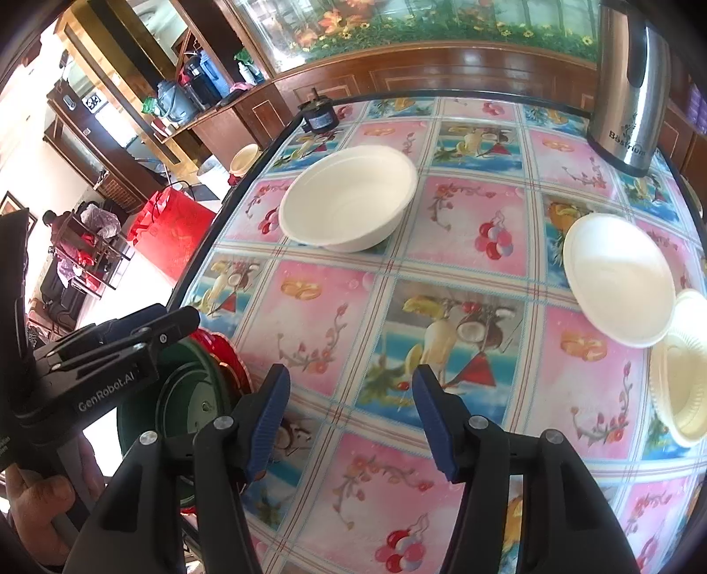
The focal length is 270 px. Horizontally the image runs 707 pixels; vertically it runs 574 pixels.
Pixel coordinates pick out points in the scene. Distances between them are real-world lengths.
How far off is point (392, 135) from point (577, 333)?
0.369 meters

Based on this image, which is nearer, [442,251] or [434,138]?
[442,251]

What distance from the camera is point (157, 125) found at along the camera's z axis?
120.5 centimetres

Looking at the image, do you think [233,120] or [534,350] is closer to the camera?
[534,350]

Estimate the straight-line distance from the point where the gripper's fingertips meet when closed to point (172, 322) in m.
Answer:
0.111

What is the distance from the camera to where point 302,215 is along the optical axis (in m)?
0.287

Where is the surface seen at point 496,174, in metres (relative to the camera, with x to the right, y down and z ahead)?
(0.177, -0.151, 0.272)

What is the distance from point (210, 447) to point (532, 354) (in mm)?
224

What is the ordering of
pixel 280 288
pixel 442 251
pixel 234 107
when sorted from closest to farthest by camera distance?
pixel 442 251
pixel 280 288
pixel 234 107

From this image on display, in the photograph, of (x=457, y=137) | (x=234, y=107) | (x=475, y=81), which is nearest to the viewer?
(x=457, y=137)

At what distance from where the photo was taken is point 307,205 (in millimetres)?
296

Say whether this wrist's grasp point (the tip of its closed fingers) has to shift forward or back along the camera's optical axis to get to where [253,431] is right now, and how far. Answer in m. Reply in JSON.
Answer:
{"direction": "back", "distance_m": 0.055}

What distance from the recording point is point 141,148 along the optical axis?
104.50 inches

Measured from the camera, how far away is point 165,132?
1260mm

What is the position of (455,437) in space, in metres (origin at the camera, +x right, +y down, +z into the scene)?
(0.031, 0.042, 0.070)

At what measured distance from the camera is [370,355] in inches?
9.15

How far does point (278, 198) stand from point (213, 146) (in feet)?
4.661

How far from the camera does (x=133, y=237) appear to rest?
0.593 meters

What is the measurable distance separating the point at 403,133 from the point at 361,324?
31.0 cm

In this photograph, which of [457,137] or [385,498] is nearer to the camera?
[385,498]

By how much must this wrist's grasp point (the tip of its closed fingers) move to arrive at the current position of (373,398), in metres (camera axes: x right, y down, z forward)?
(0.018, 0.047, 0.085)

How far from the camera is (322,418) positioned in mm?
220

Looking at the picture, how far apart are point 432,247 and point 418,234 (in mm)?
24

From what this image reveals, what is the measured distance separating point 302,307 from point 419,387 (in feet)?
0.631

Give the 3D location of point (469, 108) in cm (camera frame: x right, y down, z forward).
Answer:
(19.9, -32.0, 34.4)

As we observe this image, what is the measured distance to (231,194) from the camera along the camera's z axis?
0.433 meters

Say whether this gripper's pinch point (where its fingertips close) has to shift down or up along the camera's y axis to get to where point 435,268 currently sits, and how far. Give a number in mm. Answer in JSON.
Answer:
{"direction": "up", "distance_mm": 65}
